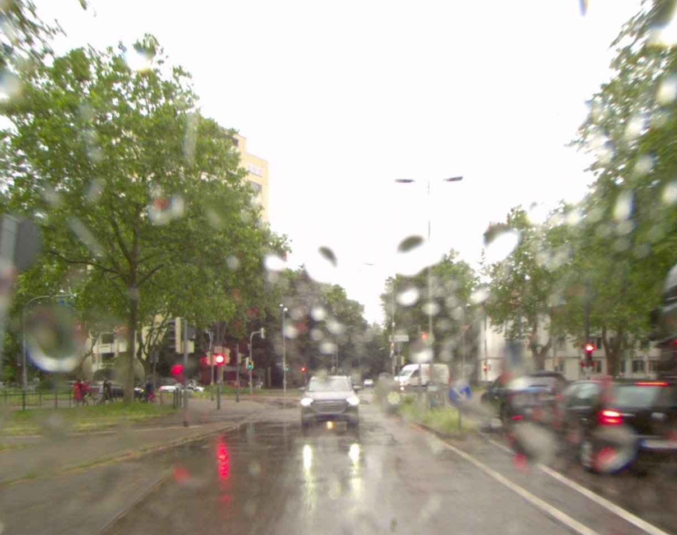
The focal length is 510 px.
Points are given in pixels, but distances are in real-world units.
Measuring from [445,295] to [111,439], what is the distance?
6061cm

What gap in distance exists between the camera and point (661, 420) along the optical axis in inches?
257

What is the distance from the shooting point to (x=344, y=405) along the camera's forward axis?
49.8 ft

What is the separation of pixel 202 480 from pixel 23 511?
102 inches

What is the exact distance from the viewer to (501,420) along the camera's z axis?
13.5 meters

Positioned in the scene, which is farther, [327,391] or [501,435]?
[327,391]

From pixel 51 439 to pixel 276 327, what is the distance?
166ft

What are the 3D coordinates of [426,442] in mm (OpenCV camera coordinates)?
(2089, 4123, 11494)

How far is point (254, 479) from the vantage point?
7914mm

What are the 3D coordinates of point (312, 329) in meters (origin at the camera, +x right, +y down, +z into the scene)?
(-3.62, 8.65, 69.71)

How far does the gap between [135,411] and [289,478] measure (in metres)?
16.6

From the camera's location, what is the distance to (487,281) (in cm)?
5279

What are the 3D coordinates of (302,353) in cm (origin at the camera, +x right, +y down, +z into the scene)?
(-479, 1160, 6715)

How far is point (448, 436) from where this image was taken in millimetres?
11638

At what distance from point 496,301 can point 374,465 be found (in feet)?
157

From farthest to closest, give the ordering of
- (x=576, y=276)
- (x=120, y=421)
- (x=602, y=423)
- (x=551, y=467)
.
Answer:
(x=576, y=276) → (x=120, y=421) → (x=551, y=467) → (x=602, y=423)

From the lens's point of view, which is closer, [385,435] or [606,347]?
[385,435]

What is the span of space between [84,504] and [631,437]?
7551 millimetres

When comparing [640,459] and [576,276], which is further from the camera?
[576,276]

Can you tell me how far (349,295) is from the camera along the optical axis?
80.6 meters

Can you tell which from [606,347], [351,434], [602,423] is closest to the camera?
[602,423]

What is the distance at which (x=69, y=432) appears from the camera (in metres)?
14.8

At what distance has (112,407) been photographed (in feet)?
73.7
